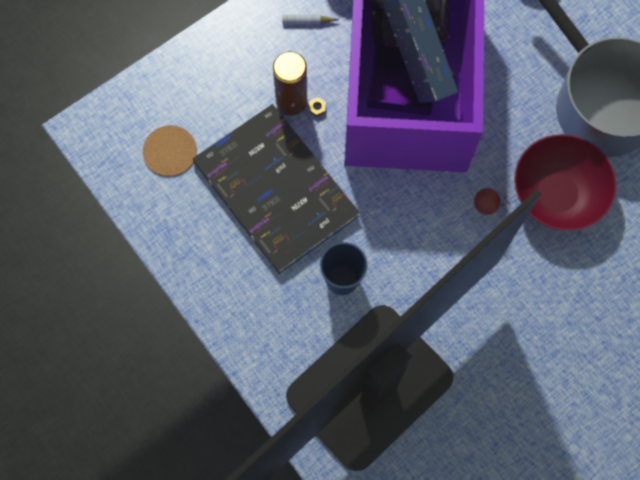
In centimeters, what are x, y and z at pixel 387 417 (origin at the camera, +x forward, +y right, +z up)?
(158.8, 10.2, -26.8)

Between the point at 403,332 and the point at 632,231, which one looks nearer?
the point at 403,332

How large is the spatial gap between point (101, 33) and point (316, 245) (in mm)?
1201

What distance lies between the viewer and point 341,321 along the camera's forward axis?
5.381ft

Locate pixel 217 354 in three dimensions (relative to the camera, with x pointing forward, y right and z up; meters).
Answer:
(1.625, -0.158, -0.177)

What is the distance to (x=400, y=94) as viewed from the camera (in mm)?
1744

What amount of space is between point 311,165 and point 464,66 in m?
0.297

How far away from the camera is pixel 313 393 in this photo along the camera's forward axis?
1.598m

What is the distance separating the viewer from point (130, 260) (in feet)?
8.026

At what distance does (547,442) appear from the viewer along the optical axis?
5.209 ft

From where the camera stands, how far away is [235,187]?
5.510ft

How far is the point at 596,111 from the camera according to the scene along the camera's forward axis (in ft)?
5.702

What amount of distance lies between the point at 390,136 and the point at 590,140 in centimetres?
33.9

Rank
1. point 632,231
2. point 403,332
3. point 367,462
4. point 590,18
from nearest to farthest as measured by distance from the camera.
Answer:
point 403,332
point 367,462
point 632,231
point 590,18

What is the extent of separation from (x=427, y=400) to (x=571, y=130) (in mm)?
496

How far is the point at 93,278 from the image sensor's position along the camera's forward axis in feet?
7.985

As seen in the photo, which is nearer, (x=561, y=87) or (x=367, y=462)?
(x=367, y=462)

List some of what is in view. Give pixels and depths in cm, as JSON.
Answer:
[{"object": "ball", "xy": [487, 201], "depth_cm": 165.3}, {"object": "cup", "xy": [343, 267], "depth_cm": 166.1}]
